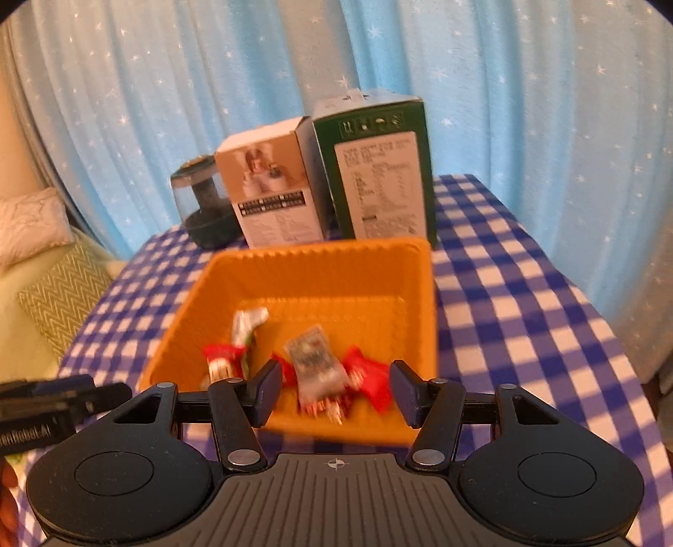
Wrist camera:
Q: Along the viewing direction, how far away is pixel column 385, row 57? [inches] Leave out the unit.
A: 21.1
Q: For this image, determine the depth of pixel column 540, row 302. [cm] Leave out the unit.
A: 30.6
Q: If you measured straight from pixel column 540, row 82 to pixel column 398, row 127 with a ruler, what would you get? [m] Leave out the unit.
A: 0.431
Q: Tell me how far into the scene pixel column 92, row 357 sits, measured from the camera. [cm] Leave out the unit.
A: 40.0
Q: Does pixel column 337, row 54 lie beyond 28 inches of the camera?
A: no
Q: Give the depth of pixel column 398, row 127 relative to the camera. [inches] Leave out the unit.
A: 12.3
